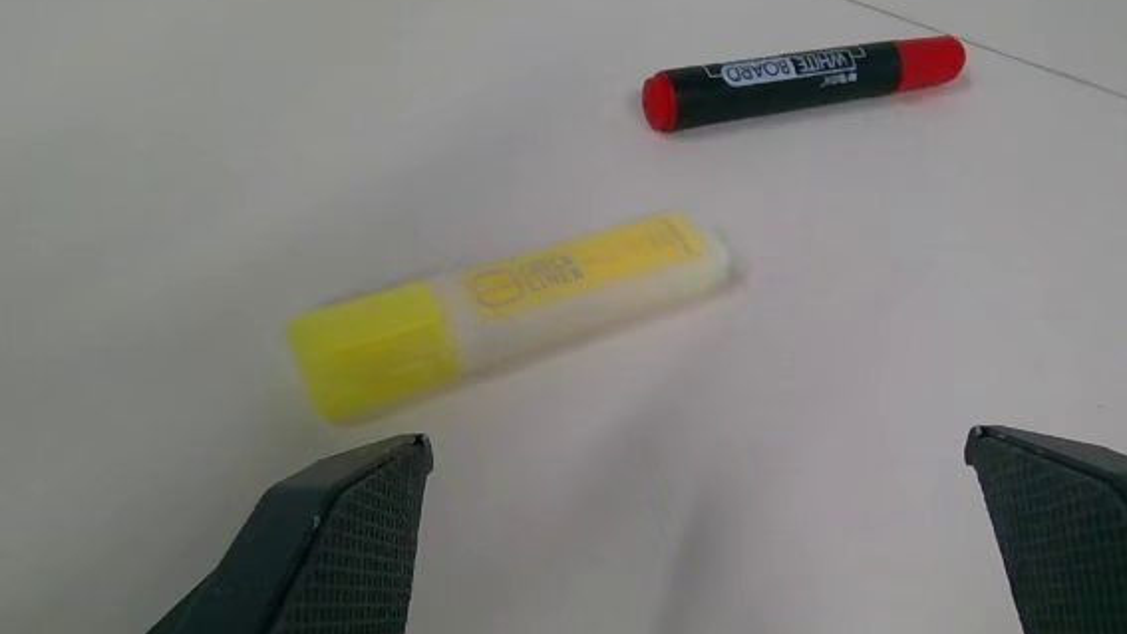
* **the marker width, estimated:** 1.8 cm
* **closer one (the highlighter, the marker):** the highlighter
